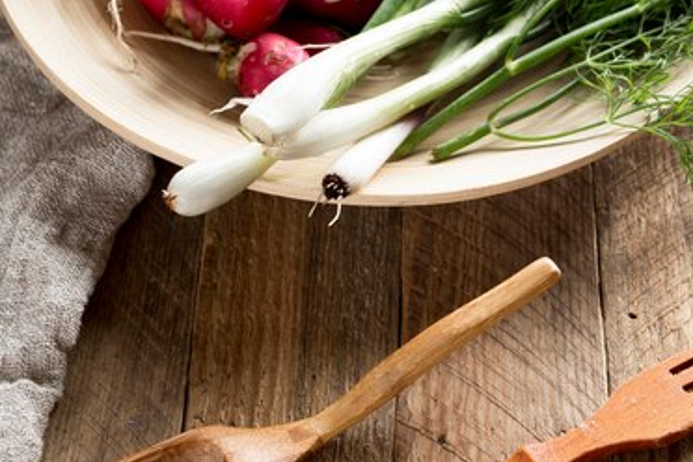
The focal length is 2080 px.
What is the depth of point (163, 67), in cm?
78.6
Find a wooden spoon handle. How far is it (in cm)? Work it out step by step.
Position in the image: (434, 347)
Opposite edges: (317, 429), (554, 263)
Span in pixels = √((554 - 317)² + (429 - 263)²) = 289 px
True span ≈ 9.5 cm
Depth = focal length · true span / span in pixels = 2080 · 9.5 / 289 = 68.4 cm
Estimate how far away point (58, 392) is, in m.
0.72
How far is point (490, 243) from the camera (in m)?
0.77
